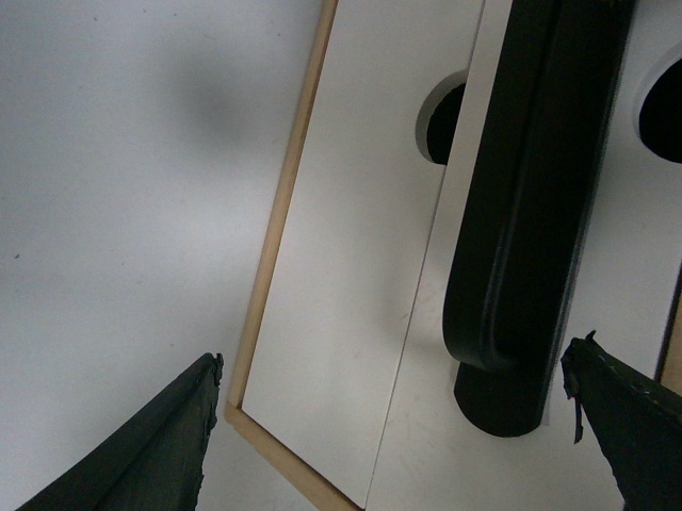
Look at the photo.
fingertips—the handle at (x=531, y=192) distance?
The fingertips are 2.2 in from the handle at (x=531, y=192).
